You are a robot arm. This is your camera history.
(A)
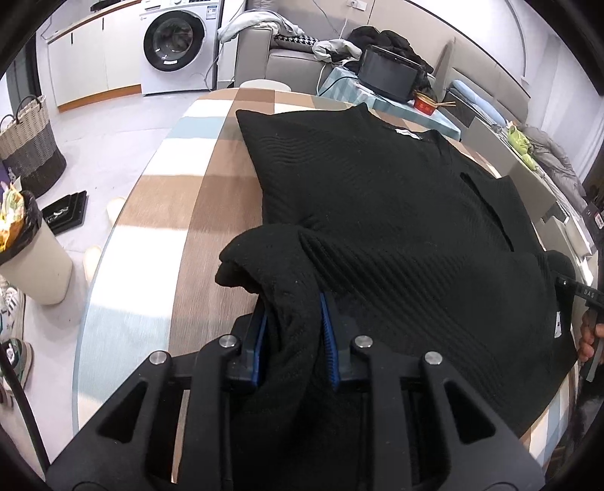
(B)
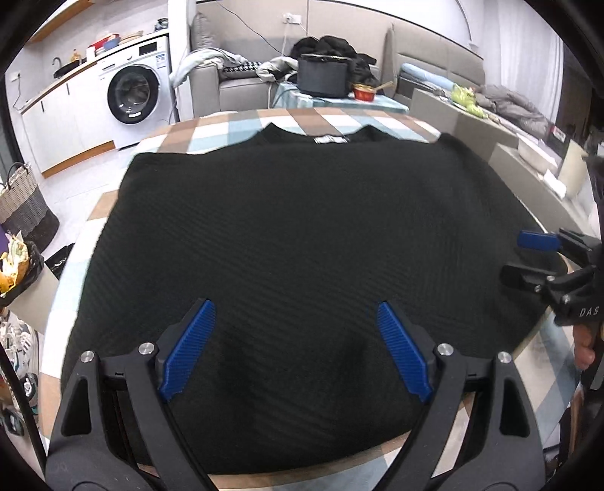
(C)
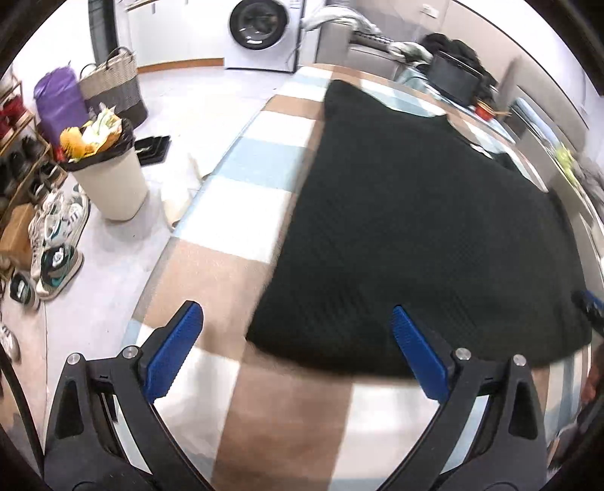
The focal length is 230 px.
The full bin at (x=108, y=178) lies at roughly 0.553 metres from the camera.
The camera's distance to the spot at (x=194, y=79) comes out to 1.420 metres.
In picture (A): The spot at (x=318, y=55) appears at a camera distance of 1.187 metres.
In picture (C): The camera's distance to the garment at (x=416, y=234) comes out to 0.170 metres.
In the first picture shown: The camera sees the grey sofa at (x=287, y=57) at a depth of 1.186 metres.
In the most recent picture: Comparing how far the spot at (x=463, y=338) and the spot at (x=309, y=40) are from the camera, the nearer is the spot at (x=463, y=338).
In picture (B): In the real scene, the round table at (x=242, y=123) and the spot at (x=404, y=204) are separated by 0.350 metres, point to point.
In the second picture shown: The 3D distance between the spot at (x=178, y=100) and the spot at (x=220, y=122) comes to 1.503 metres.
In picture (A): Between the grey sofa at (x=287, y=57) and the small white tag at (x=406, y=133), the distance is 1.360 metres.
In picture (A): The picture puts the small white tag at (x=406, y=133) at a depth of 0.333 metres.
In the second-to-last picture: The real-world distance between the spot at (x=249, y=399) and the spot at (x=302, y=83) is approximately 1.287 metres.
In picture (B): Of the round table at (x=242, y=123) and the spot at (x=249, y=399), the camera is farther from the round table at (x=242, y=123).
